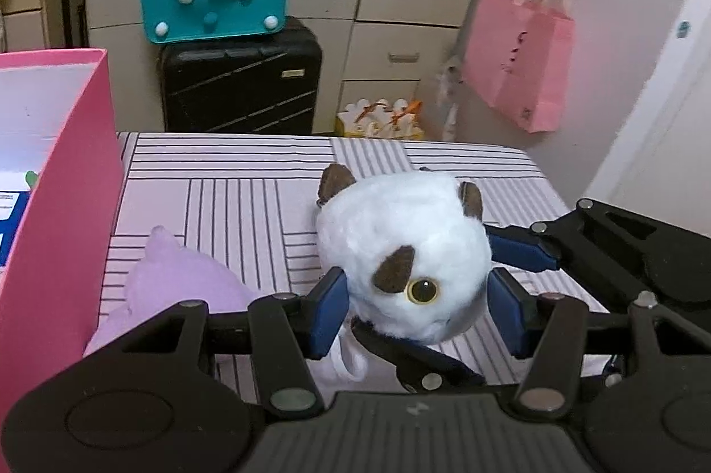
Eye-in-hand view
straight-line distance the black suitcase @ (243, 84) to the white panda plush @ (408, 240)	77 cm
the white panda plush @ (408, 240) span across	7 cm
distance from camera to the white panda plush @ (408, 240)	14 cm
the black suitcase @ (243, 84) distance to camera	80 cm
